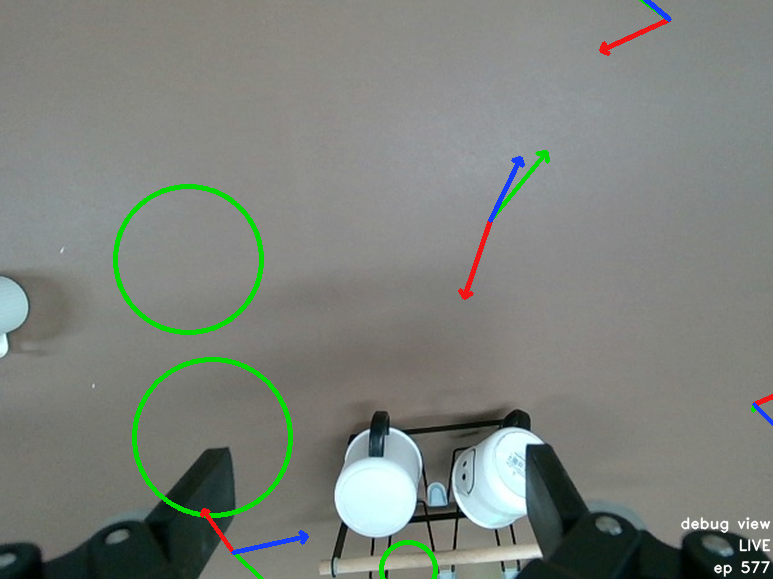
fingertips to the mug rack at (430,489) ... 40.6cm.
